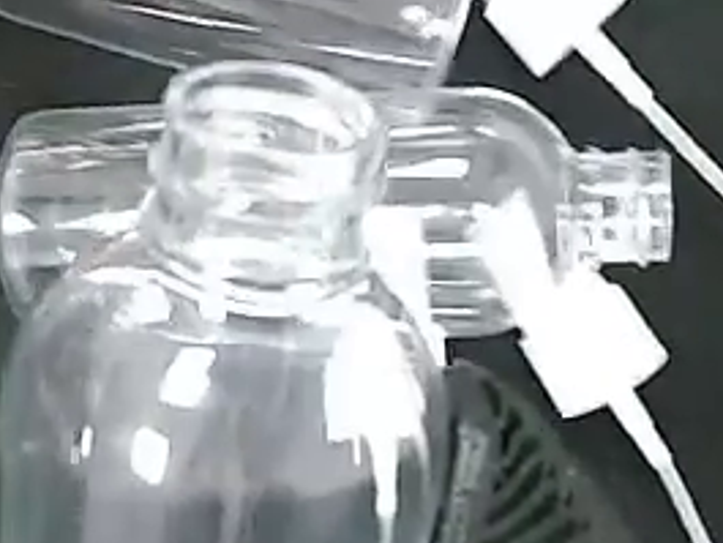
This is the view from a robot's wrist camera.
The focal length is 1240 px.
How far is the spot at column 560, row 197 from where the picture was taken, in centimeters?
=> approx. 19.9 cm
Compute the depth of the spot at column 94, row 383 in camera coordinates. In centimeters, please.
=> approx. 11.9 cm
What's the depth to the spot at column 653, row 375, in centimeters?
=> approx. 25.1 cm
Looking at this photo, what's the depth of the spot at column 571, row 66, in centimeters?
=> approx. 25.3 cm
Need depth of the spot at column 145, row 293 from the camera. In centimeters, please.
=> approx. 12.1 cm
